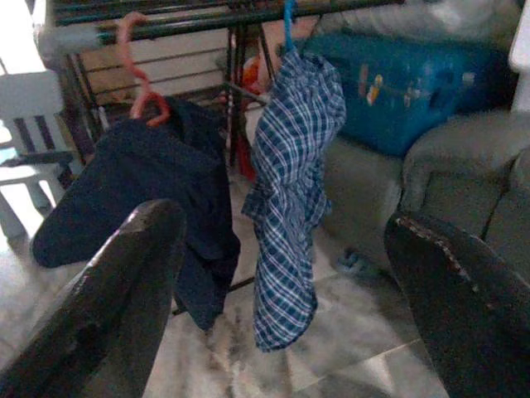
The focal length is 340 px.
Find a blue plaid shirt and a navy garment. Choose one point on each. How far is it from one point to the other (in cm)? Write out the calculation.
Blue plaid shirt: pixel (290, 191), depth ≈ 44.2 cm
Navy garment: pixel (156, 182), depth ≈ 36.6 cm
Offset across the image ≈ 15.1 cm
Depth offset = 44.2 − 36.6 = 7.6 cm
Total distance = √(offset across the image² + depth offset²) = √(15.1² + 7.6²) = 16.9 cm
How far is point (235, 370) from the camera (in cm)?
79.4
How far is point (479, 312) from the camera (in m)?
0.06
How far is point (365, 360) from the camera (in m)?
0.80
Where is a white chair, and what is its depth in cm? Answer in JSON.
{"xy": [32, 132], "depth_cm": 131.5}
